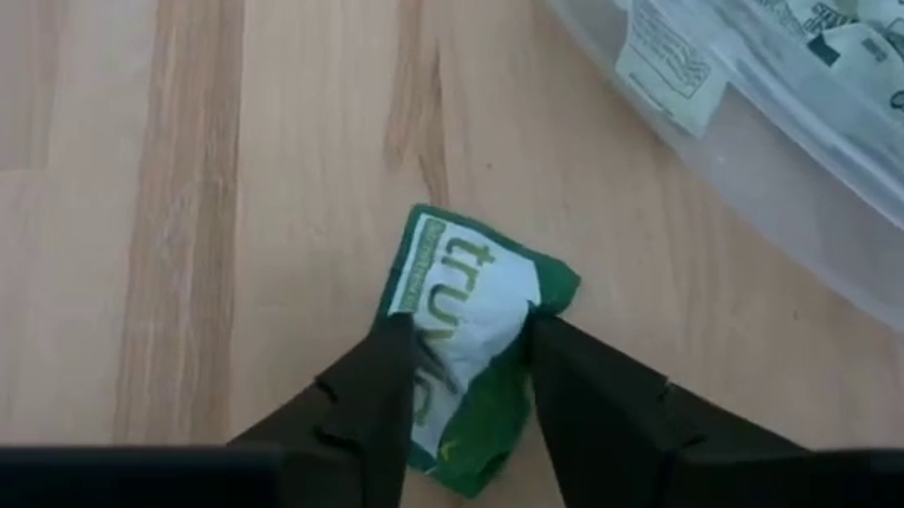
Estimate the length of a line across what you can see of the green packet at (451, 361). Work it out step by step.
Real span ≈ 4.7 cm
Edges: (412, 465), (499, 235)
Span in pixels = √((499 - 412)² + (465 - 235)²) = 246 px
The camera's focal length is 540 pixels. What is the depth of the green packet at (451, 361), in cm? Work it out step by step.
Distance from the camera = focal length × real span / span in pixels = 540 × 4.7 / 246 = 10.3 cm
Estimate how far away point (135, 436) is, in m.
0.11
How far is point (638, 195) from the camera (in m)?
0.11
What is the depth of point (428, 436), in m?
0.10
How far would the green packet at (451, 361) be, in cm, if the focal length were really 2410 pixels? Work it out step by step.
Distance from the camera = focal length × real span / span in pixels = 2410 × 4.7 / 246 = 46.0 cm
